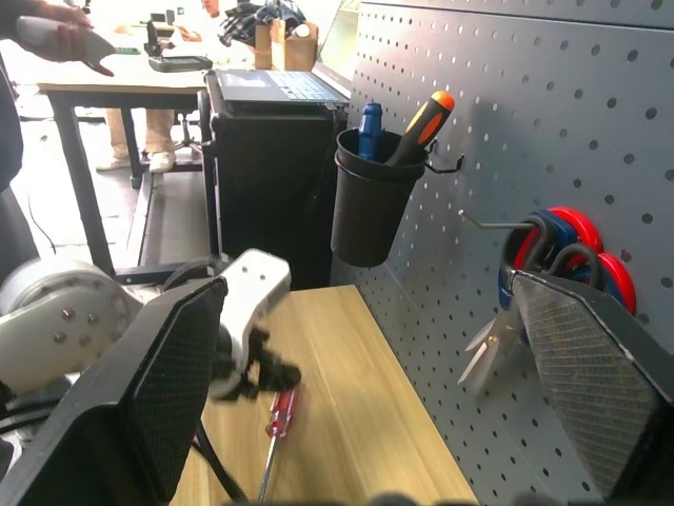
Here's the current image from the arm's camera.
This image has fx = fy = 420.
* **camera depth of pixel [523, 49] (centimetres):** 30
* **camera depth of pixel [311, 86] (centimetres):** 90
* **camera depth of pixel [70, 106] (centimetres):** 106
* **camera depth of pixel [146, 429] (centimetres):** 6
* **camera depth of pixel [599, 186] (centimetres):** 25
